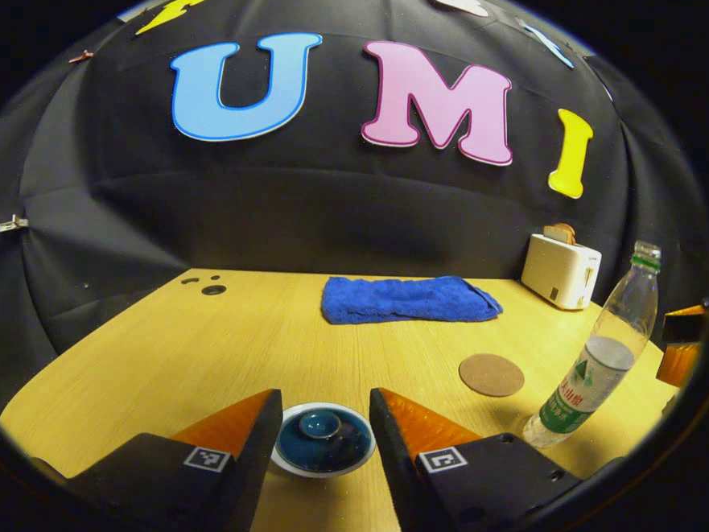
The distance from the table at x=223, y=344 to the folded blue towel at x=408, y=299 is 0.330 metres.
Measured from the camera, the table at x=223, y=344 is 0.317 metres away.
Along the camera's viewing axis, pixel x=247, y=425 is 0.089 metres out.
